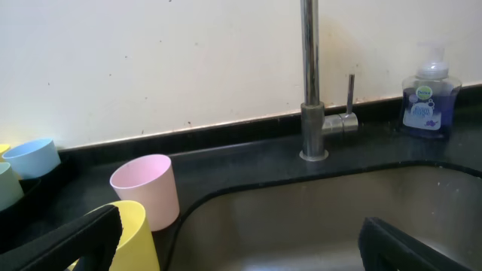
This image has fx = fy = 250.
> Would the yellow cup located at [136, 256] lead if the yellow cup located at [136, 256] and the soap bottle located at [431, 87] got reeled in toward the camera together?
Yes.
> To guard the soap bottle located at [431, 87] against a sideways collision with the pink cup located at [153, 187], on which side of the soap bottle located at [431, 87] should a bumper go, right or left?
Left.
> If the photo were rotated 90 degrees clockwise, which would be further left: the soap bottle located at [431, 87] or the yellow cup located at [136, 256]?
The yellow cup.
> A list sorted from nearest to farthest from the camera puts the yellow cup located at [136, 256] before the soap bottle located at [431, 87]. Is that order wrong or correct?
Correct.
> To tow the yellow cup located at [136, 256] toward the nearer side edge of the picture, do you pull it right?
No.
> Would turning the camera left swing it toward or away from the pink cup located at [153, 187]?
Toward.
